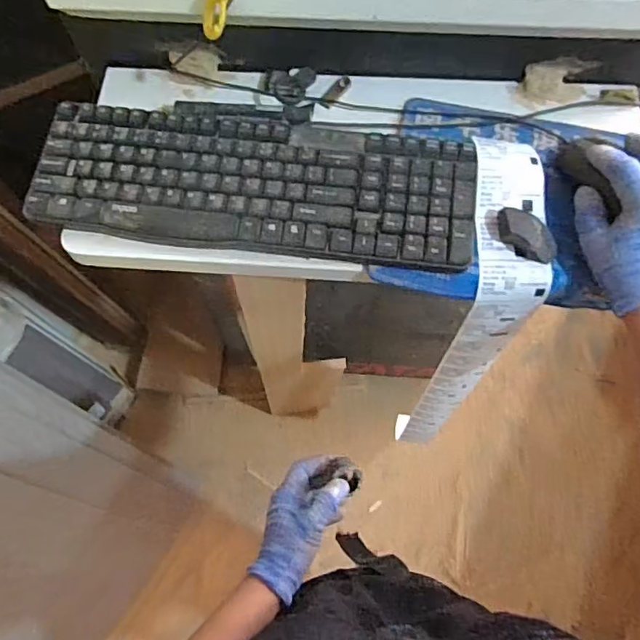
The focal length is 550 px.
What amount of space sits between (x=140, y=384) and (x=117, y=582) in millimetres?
525

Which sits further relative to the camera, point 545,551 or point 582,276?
point 545,551

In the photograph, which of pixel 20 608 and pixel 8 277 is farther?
pixel 8 277

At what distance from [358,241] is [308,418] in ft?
3.97

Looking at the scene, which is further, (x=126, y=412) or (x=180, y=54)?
(x=126, y=412)

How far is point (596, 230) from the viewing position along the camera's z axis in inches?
18.42

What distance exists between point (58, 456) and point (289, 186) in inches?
33.00

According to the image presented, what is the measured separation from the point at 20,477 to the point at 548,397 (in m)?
1.38

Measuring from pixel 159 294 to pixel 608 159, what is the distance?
1316 mm

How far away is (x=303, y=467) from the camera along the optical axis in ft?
1.98

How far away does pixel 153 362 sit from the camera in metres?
1.61

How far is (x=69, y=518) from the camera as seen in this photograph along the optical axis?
1.17 metres

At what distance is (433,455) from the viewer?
155.5 cm

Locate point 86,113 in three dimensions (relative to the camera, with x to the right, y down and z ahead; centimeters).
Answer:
(-22.1, -19.5, 52.3)

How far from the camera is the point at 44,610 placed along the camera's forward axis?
4.000 feet

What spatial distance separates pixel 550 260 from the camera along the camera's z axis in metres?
0.49

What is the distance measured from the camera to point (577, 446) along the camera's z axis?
61.11 inches

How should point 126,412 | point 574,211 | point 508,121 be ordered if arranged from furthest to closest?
point 126,412 → point 508,121 → point 574,211

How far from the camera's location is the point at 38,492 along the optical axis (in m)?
1.07

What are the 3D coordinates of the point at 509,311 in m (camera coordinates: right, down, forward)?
(0.178, -0.008, 0.521)

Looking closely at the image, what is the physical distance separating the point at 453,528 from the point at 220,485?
66.2 centimetres

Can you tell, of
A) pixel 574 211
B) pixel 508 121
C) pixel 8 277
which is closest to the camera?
pixel 574 211

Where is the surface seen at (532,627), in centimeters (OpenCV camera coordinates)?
(12.8, 18.5, 33.3)
